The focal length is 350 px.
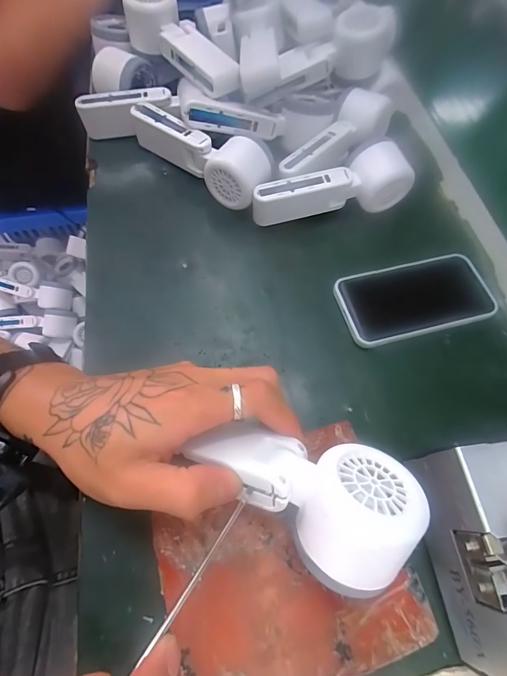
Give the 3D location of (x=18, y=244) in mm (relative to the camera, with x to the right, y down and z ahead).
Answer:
(-505, -202, 759)

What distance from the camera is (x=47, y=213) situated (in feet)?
2.400

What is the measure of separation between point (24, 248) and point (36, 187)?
0.167 m

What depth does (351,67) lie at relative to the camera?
392 mm

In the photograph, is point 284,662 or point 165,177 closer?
point 284,662

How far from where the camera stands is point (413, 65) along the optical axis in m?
0.989

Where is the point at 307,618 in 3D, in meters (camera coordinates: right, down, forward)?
(0.031, 0.158, 0.199)

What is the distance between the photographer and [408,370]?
316 millimetres

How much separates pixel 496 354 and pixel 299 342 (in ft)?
0.595

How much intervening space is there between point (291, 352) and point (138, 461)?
17.0 centimetres

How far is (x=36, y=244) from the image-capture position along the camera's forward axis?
78.0 centimetres

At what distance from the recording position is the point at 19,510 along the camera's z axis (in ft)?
1.130

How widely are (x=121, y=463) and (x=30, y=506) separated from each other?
0.258m

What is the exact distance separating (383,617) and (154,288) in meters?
0.297

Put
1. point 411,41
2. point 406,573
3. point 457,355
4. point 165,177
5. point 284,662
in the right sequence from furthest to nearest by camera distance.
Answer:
point 411,41 → point 165,177 → point 457,355 → point 406,573 → point 284,662

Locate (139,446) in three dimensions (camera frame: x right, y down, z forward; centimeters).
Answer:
(-5.9, 5.6, 18.4)

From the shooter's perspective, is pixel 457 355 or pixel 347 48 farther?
pixel 347 48

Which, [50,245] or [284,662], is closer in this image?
[284,662]

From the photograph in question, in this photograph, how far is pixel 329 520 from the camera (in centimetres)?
17.4

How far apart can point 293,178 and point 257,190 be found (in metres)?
0.039

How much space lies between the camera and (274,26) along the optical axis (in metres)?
0.380

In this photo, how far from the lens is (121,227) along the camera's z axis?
14.19 inches

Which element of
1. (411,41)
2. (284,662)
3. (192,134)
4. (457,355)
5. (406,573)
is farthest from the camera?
(411,41)
